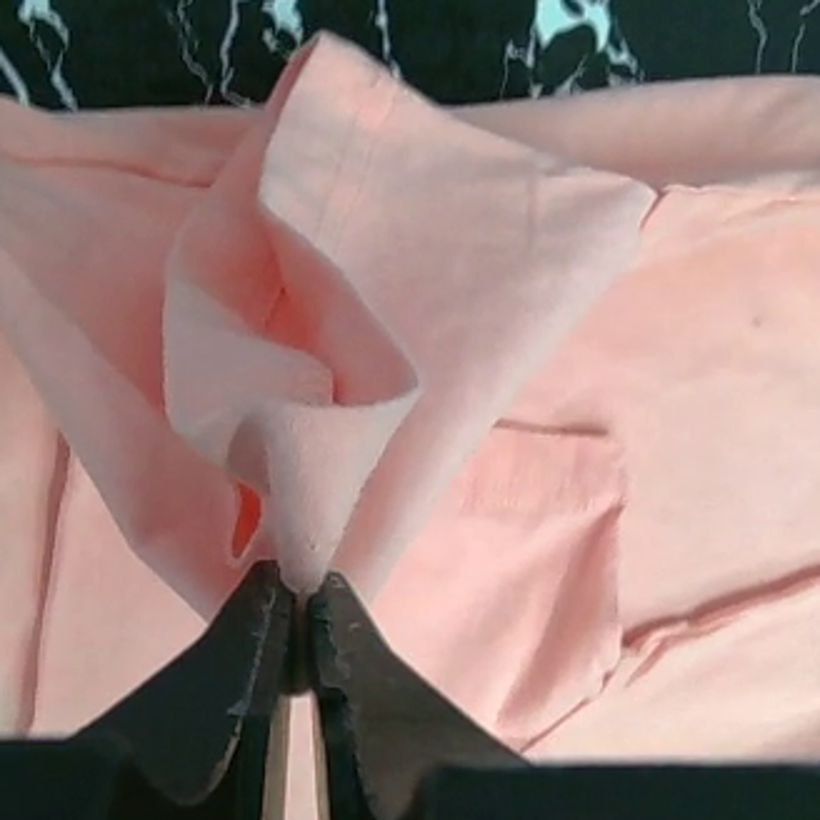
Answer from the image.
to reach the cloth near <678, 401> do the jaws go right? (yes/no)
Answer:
yes
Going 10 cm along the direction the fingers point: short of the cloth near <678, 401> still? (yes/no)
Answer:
yes
